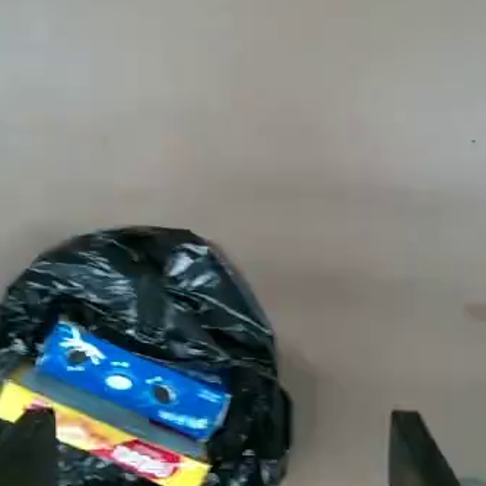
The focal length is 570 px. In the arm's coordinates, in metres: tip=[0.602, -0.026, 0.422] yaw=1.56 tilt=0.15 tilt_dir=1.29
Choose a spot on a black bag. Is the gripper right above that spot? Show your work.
Black bag: pixel (158, 286)
Spot straight below the gripper: (196, 217)
Error right in the picture ≈ -0.036 m
Error up in the picture ≈ -0.045 m
Picture right, in the arm's axes = (cos(yaw), sin(yaw)) = (cos(1.56), sin(1.56)) = (0.011, 1.000)
Picture up, in the arm's axes = (-sin(yaw), cos(yaw)) = (-1.000, 0.011)
Move = error right × picture right + error up × picture up = -0.036 × (0.011, 1.000) + (-0.045) × (-1.000, 0.011) = (0.045, -0.036) m
Target = tip + move = (0.602, -0.026) + (0.045, -0.036) = (0.647, -0.062) m
Distance to move = √(0.045² + (-0.036)²) = 0.058 m
Lined up (within 0.02 m)? 0.058 ≥ 0.02, so no
